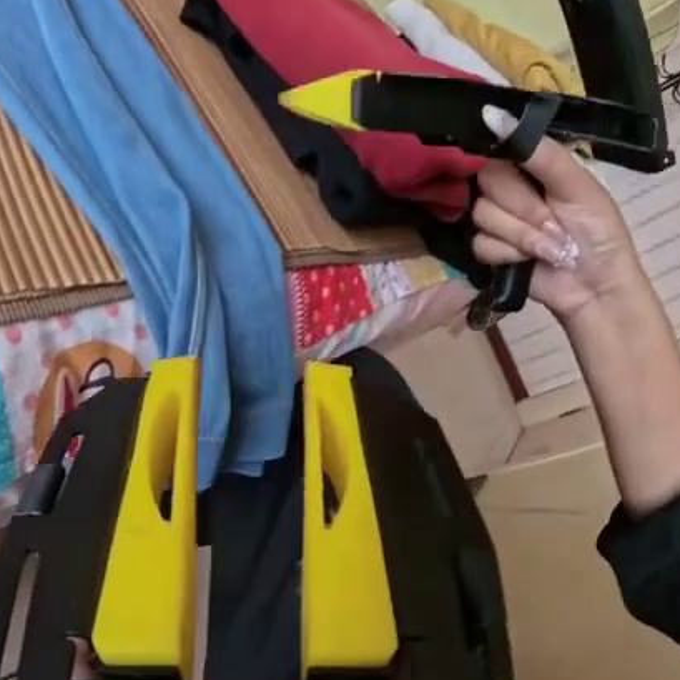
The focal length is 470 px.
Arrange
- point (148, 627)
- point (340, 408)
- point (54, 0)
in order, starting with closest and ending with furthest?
point (148, 627) < point (340, 408) < point (54, 0)

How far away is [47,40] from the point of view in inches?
8.41

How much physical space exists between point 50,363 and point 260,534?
0.215 metres

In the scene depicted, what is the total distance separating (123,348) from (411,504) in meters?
0.163

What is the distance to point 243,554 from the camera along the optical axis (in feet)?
1.046

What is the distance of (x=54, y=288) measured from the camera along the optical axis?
6.85 inches

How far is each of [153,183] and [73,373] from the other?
109 mm

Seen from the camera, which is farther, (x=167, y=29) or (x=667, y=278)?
(x=667, y=278)

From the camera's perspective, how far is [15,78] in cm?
19.6

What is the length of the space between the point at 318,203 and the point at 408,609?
36.7 centimetres

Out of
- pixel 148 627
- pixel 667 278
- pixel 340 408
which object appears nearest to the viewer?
pixel 148 627

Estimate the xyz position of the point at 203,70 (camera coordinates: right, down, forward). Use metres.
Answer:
(-0.109, -0.234, 0.357)

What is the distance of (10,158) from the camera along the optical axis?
18.2 centimetres

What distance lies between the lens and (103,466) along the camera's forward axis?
8.0 centimetres

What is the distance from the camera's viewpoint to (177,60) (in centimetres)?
33.4

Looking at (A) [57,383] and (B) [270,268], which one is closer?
(A) [57,383]

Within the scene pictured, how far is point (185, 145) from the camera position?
255 mm

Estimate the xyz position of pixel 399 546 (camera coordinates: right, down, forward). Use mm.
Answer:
(11, 35, 76)

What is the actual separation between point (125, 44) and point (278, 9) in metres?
0.165

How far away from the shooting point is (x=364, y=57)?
357mm

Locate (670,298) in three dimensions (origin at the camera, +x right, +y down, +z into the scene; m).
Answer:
(1.438, -0.196, 1.789)

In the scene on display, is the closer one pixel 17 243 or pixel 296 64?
pixel 17 243
